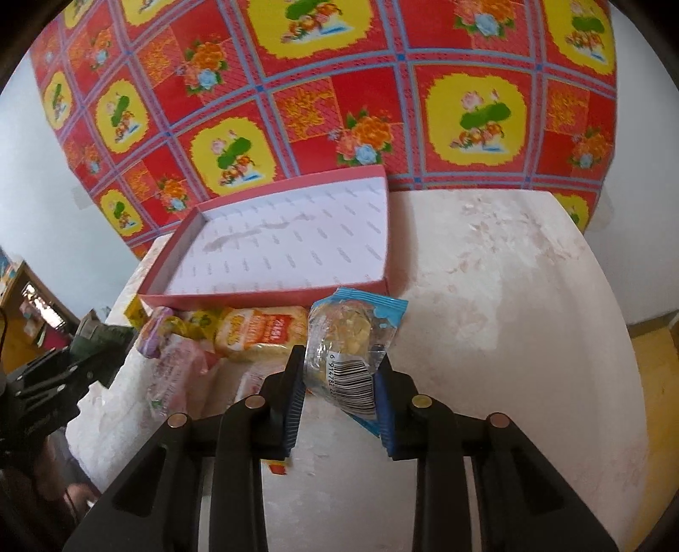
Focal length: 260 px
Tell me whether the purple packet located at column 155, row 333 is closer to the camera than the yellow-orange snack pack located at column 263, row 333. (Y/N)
N

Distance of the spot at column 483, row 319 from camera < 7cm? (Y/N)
N

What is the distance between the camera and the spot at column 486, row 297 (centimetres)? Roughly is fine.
17cm

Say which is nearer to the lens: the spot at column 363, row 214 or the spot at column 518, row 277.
the spot at column 518, row 277

